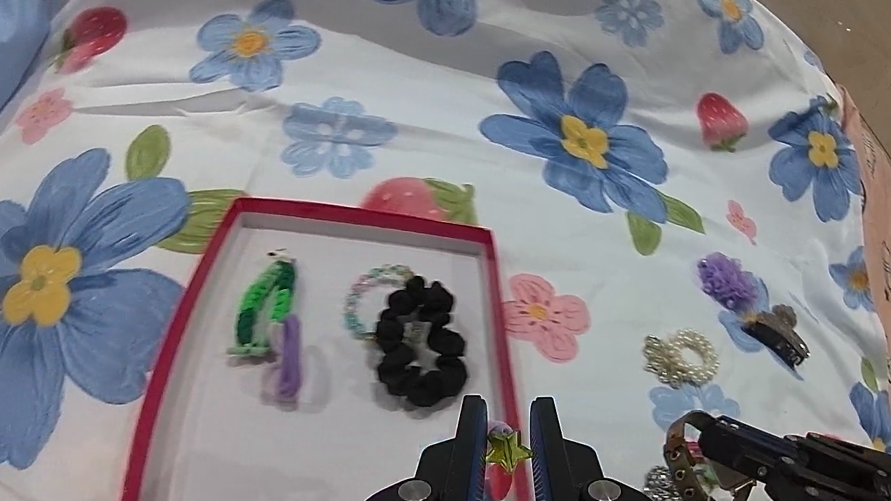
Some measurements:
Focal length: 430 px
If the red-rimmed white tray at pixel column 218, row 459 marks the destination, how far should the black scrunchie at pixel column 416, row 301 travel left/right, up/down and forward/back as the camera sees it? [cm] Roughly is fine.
10 centimetres left; 9 centimetres down; 9 centimetres back.
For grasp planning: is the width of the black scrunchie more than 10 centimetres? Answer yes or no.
No.
